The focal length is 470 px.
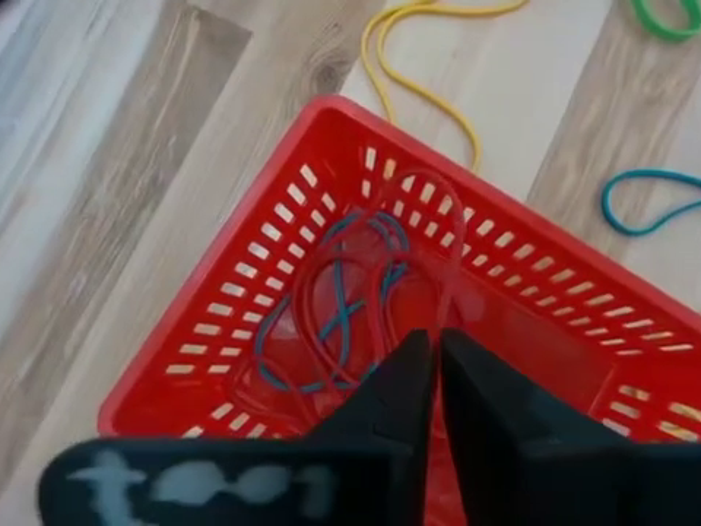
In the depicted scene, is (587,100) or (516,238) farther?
(587,100)

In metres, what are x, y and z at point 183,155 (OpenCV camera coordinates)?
(-0.066, -0.043, 0.197)

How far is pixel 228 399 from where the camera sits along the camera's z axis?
0.570 feet

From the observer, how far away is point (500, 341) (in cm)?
17.8

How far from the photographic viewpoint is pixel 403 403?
0.07 meters

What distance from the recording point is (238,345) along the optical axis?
174 millimetres

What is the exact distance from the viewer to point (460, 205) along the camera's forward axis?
0.14m

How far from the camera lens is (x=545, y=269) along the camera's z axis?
145 millimetres

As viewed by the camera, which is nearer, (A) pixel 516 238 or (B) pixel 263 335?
(A) pixel 516 238

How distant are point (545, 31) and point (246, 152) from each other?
0.14 m

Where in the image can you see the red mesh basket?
(586, 325)

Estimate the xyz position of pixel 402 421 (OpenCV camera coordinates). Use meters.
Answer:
(0.007, 0.022, 0.064)

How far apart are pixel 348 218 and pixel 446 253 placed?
0.04 metres

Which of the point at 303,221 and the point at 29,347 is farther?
the point at 29,347

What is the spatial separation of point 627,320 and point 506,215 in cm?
5.6

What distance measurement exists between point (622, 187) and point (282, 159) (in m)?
0.14

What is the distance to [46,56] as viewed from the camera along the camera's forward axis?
205mm

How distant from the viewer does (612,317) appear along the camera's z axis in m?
0.15
